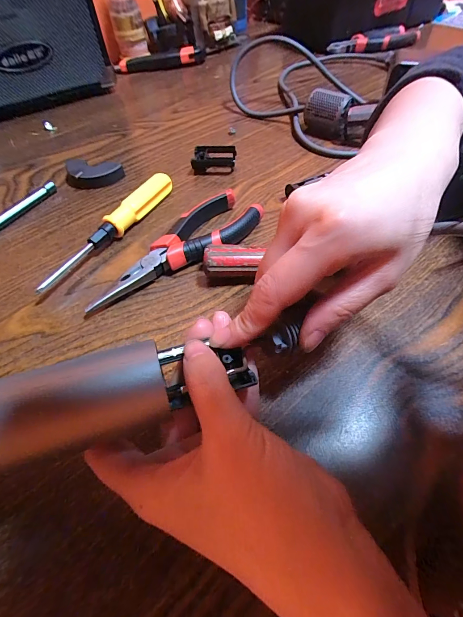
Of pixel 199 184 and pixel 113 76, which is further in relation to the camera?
pixel 113 76

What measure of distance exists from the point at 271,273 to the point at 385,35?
593 millimetres

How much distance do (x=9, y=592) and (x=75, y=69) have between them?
0.529m

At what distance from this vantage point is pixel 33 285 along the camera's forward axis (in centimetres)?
25.0

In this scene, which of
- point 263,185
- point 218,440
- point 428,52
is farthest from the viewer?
point 428,52

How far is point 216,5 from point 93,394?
0.632 m

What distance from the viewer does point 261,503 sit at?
0.358ft

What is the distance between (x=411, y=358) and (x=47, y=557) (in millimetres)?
220

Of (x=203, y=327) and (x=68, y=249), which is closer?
(x=203, y=327)

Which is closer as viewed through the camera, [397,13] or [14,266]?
[14,266]

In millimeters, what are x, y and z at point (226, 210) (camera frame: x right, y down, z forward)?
(-5, -91, 294)

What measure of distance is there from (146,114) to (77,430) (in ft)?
1.398

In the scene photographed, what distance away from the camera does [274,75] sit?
476 millimetres

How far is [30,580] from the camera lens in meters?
0.143

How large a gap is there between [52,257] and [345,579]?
0.280 metres

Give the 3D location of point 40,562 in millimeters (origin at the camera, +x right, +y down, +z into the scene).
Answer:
(-88, 117, 147)

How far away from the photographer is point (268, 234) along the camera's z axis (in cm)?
27.4

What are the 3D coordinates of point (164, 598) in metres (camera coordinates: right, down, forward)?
(-0.029, 0.126, 0.138)

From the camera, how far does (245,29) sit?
0.577 metres

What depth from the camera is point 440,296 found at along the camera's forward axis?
0.226 m

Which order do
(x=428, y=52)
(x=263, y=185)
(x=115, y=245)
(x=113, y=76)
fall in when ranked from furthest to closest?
(x=428, y=52), (x=113, y=76), (x=263, y=185), (x=115, y=245)

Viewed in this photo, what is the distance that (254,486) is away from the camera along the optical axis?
112 mm

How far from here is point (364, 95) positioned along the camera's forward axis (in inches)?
16.47
